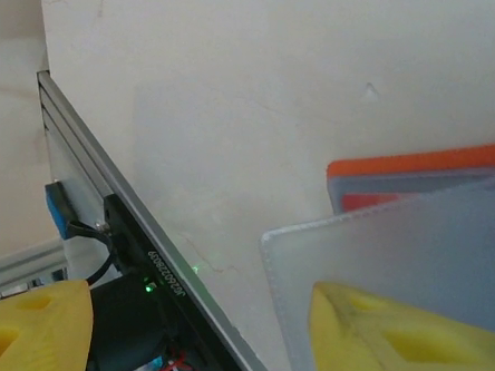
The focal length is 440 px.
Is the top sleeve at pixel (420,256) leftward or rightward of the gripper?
right
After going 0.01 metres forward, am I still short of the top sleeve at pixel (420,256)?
Yes
